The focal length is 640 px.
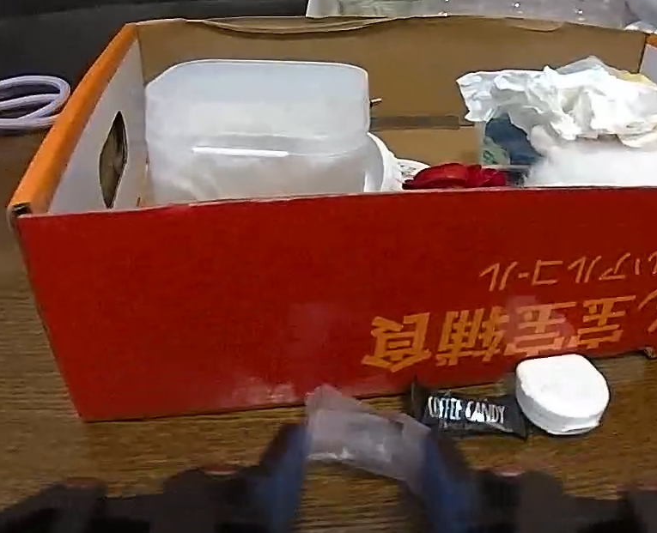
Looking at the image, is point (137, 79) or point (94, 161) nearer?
point (94, 161)

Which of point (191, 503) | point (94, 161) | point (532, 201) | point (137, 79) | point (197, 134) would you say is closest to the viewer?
point (191, 503)

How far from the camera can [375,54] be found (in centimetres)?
35.9

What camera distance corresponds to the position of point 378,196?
0.150m

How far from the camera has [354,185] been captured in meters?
0.187

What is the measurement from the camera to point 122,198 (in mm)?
259

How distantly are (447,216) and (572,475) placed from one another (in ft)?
0.274

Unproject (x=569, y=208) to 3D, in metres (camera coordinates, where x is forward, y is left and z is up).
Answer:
(0.161, -0.063, 0.016)

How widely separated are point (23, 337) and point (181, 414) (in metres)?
0.077

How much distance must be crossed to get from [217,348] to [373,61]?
0.795 feet

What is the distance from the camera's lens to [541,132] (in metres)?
0.245

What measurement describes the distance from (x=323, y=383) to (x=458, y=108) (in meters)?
0.253

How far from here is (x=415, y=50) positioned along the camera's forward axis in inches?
14.21

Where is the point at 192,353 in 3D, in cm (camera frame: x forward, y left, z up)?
(17.0, 3.7, -2.3)

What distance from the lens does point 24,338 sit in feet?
0.711

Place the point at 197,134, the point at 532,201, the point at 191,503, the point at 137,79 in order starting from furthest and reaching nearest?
the point at 137,79 > the point at 197,134 > the point at 532,201 > the point at 191,503

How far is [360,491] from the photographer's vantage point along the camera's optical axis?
0.541 feet

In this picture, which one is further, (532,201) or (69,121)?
(69,121)

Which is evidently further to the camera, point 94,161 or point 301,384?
point 94,161

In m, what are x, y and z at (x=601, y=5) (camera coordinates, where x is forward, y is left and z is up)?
(0.525, -0.251, 0.246)

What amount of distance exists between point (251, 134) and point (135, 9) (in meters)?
0.324

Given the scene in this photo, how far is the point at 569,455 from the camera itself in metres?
0.174

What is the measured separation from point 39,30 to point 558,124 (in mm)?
386
